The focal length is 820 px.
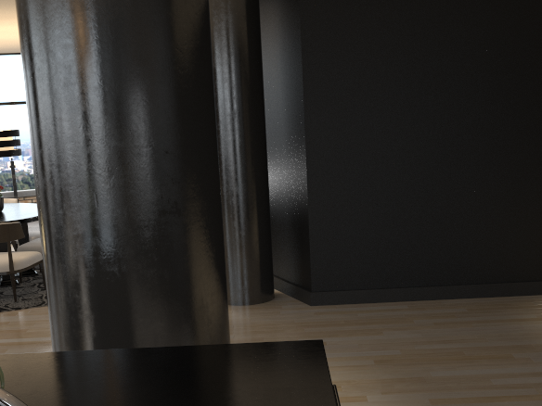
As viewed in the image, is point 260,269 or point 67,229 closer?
point 67,229

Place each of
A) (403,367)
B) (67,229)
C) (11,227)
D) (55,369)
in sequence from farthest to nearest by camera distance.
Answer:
1. (11,227)
2. (403,367)
3. (67,229)
4. (55,369)

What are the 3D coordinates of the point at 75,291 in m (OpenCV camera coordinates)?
(-0.80, 0.36, 3.30)

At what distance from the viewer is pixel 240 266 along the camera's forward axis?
24.1 feet

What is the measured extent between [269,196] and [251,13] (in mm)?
1755

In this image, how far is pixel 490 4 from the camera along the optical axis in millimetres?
6964

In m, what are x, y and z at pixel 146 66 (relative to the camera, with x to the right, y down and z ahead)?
(-0.50, -0.54, 3.30)

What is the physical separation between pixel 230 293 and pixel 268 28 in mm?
2439

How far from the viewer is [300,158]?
7.22 meters

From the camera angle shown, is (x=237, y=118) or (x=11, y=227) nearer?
(x=237, y=118)

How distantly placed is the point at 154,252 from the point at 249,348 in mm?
1177

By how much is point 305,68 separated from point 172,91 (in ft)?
12.3

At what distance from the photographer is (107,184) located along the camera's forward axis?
3.26 m

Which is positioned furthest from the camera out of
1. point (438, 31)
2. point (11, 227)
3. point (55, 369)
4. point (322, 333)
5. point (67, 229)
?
point (11, 227)

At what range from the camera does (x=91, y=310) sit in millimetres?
3299

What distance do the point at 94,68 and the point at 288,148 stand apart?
14.2 ft

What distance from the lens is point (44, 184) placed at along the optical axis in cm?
329

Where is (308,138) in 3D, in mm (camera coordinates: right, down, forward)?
(319, -546, 7085)

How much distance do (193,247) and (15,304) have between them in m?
4.88

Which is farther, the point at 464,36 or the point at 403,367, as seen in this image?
the point at 464,36

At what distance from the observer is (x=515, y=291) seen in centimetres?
721

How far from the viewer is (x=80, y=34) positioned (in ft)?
10.5

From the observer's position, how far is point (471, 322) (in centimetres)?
644
